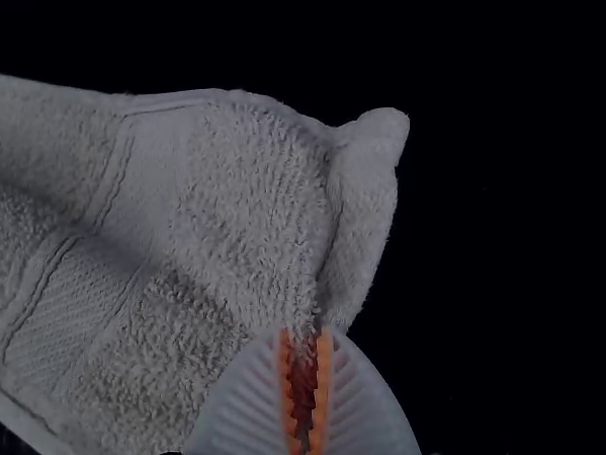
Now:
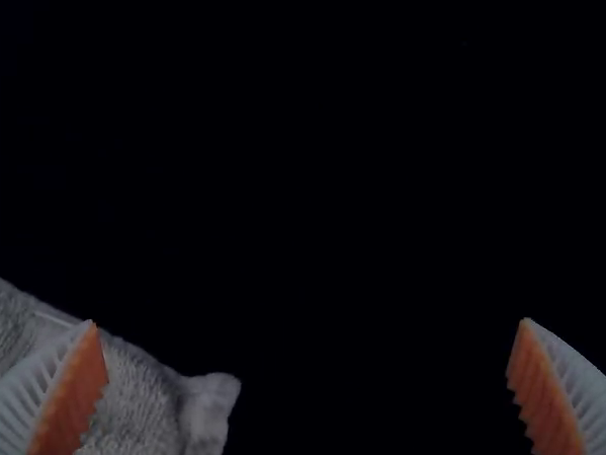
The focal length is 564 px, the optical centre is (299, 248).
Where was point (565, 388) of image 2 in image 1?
on the gripper
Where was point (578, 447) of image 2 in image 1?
on the gripper
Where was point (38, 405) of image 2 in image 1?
on the gripper
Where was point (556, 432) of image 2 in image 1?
on the gripper
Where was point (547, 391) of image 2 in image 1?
on the gripper
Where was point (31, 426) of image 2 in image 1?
on the gripper
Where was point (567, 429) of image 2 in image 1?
on the gripper
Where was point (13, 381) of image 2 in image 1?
on the gripper
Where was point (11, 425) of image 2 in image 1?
on the gripper
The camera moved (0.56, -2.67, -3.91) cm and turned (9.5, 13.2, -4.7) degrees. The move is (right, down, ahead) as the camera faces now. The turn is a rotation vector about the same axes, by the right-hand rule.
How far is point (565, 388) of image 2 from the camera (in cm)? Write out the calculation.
In image 1: it moves with the camera, so can't triangulate
Depth by eye ~ 7.0 cm
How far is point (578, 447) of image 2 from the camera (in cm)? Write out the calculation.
In image 1: it moves with the camera, so can't triangulate
Depth by eye ~ 6.0 cm
